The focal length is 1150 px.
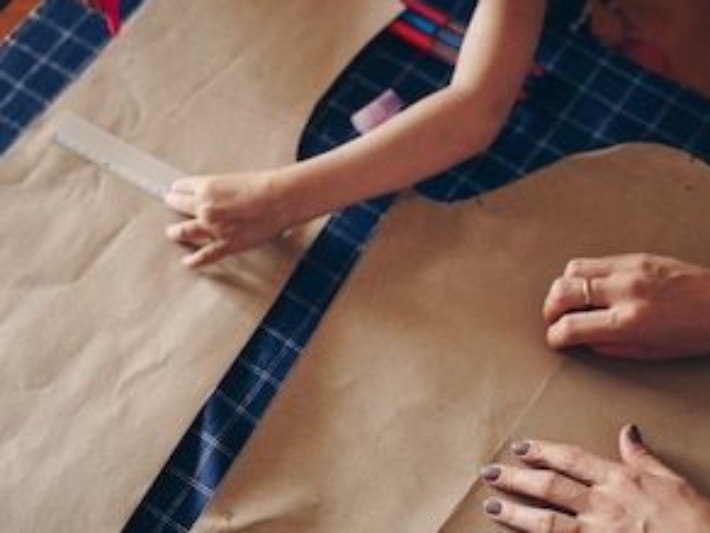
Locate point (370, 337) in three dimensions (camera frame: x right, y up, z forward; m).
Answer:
(0.01, -0.05, 0.84)

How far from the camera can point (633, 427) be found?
794mm

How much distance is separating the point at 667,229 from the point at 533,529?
0.26 metres

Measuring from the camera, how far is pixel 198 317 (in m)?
0.85

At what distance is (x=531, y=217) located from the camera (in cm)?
87

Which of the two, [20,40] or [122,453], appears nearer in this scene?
[122,453]

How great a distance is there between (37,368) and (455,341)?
0.30 metres

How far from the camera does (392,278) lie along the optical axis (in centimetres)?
86

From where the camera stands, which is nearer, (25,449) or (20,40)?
(25,449)

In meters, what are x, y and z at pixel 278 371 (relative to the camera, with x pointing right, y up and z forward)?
(-0.06, -0.08, 0.83)

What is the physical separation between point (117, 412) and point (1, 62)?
1.08 ft

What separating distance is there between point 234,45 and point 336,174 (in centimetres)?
16

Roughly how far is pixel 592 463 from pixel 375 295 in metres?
0.20

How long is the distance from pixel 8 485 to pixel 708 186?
56cm

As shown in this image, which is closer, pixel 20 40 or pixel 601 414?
pixel 601 414

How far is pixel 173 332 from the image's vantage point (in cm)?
84

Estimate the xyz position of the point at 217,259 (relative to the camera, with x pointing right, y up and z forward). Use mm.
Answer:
(-102, 5, 862)

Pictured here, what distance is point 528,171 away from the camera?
0.90 metres

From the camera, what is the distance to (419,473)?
0.79 metres

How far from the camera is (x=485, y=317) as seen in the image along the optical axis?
0.83m

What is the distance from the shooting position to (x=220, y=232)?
0.85 m
